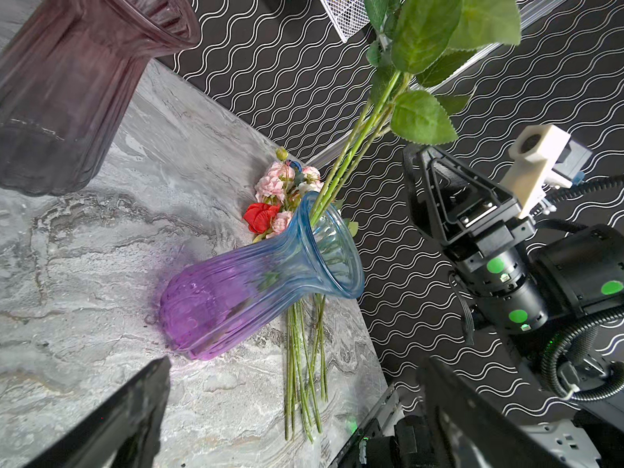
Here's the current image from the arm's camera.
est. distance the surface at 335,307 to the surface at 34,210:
59 cm
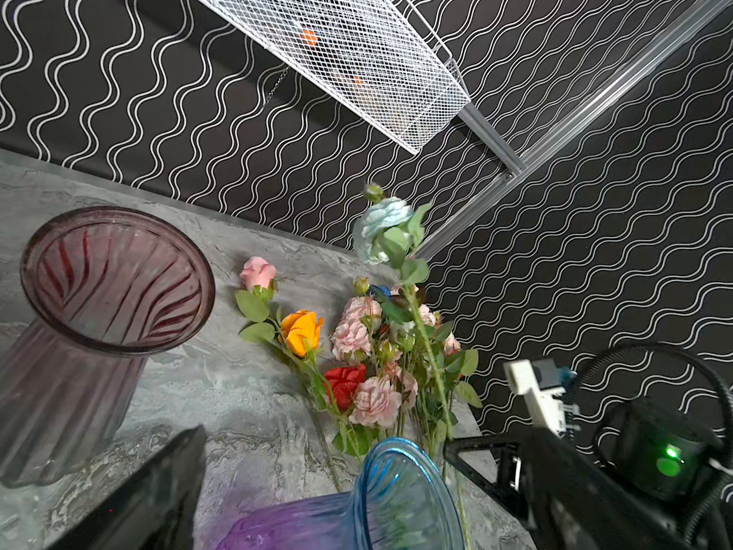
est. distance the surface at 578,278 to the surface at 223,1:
79 cm
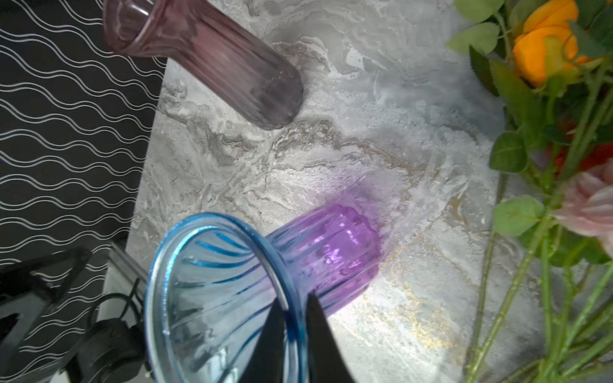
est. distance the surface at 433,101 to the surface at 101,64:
66 cm
